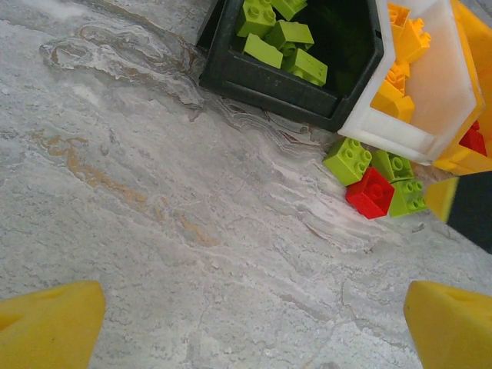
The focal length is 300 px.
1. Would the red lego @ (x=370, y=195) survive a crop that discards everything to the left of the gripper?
Yes.
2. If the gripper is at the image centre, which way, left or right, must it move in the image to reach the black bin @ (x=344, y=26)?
Right.
